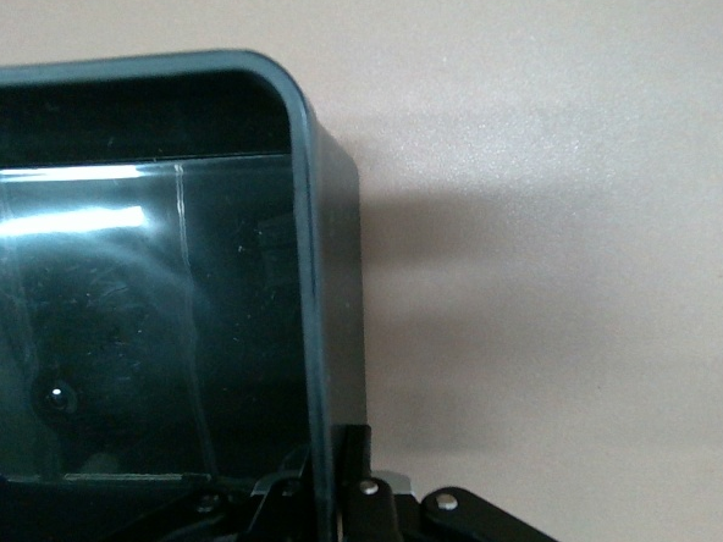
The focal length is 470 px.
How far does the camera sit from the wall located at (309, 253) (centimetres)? Close to 10.2 cm.
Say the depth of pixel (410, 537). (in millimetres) I'd estimate 103 mm.
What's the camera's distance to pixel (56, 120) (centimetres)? It's about 12.5 cm away.
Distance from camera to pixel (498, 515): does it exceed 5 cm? yep
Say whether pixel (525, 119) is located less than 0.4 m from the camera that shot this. yep
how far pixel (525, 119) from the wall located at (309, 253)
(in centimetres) approx 12.3 cm
